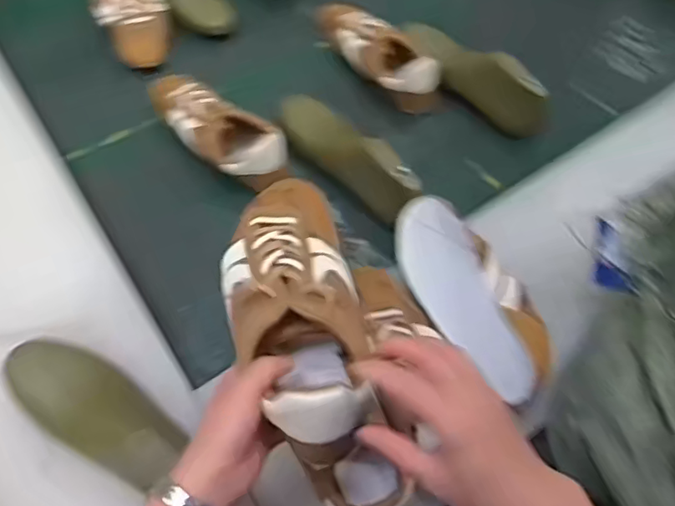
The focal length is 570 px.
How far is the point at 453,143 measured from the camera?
887 millimetres

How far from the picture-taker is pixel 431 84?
0.888m

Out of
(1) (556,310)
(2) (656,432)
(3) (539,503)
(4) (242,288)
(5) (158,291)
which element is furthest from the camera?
(5) (158,291)

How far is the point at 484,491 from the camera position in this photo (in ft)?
1.166

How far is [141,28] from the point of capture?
2.901ft

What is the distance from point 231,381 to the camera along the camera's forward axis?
43.0cm

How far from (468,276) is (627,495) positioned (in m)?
0.249

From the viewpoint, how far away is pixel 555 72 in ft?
4.123

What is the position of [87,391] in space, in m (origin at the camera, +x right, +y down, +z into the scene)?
(-0.259, 0.143, 0.585)

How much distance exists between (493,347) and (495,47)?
952mm

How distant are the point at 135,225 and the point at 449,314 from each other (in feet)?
1.830

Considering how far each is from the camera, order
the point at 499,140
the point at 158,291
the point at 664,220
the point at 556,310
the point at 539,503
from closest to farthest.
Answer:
the point at 539,503
the point at 664,220
the point at 556,310
the point at 499,140
the point at 158,291

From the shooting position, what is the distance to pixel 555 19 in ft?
4.020

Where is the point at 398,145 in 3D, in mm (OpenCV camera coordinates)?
(96, -171, 909)

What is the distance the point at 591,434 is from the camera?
591 millimetres

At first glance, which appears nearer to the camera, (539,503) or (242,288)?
(539,503)

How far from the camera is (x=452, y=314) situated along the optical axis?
656 mm

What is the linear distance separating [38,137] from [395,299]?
555 mm

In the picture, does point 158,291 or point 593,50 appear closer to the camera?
point 158,291

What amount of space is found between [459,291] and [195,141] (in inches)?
16.78

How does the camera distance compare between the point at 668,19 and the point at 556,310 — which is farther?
the point at 668,19

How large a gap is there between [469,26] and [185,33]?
0.729 metres

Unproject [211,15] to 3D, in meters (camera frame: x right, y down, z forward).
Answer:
(-0.212, -0.399, 0.933)
